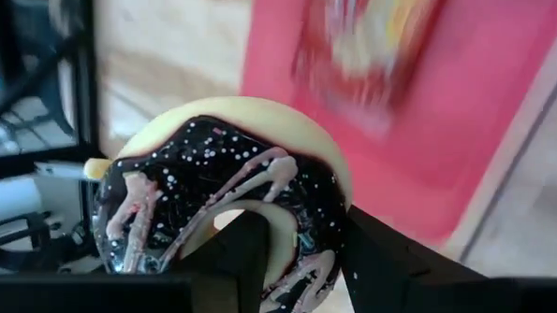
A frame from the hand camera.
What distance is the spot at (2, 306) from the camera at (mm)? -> 36 mm, roughly.
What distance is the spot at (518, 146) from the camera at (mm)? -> 211 mm, roughly.
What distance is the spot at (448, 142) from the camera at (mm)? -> 234 mm, roughly.
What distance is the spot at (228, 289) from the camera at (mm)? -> 51 mm, roughly.
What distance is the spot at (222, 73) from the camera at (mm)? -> 364 mm, roughly.
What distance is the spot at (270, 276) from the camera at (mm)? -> 94 mm, roughly.
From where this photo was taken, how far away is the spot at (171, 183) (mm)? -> It's about 86 mm away.
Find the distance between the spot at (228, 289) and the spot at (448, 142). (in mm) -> I'd say 232 mm.
